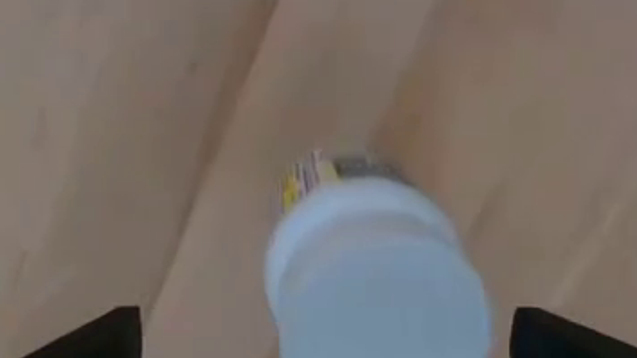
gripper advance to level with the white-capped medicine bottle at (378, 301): 0.8 cm
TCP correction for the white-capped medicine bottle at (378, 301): right by 0.9 cm, up by 0.3 cm
